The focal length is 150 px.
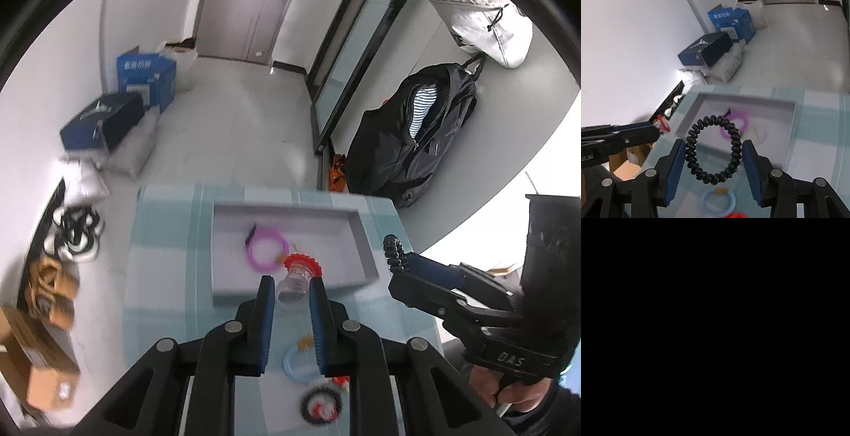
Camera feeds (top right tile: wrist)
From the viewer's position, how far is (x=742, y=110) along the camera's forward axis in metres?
0.279

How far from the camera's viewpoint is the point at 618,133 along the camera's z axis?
4.93 inches

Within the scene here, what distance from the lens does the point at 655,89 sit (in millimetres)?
1024

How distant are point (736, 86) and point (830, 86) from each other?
69.8 cm

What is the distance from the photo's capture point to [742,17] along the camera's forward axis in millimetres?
1136

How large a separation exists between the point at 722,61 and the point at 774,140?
86.1 centimetres

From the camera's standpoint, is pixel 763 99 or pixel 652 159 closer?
pixel 763 99

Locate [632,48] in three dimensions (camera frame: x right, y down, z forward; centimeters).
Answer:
(-53.3, -38.0, 81.9)

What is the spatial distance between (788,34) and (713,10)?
703 mm

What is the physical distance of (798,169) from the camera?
0.634 ft

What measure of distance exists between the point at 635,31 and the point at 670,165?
1013 mm

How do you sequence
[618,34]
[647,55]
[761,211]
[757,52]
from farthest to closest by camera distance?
1. [757,52]
2. [647,55]
3. [618,34]
4. [761,211]

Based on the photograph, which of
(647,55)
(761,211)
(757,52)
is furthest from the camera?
(757,52)

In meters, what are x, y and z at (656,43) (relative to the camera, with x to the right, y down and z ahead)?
(-0.409, -0.453, 0.941)

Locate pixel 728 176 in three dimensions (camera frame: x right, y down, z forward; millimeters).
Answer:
(10, 54, 113)

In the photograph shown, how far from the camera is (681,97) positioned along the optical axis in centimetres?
104.3

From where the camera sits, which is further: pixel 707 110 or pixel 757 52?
pixel 757 52

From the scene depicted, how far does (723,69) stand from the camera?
0.990 meters

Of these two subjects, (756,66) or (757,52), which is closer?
(756,66)

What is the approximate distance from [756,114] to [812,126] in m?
0.103

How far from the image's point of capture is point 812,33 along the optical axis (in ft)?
3.393

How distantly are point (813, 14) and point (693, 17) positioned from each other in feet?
4.539

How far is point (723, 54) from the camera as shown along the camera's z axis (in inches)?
41.54
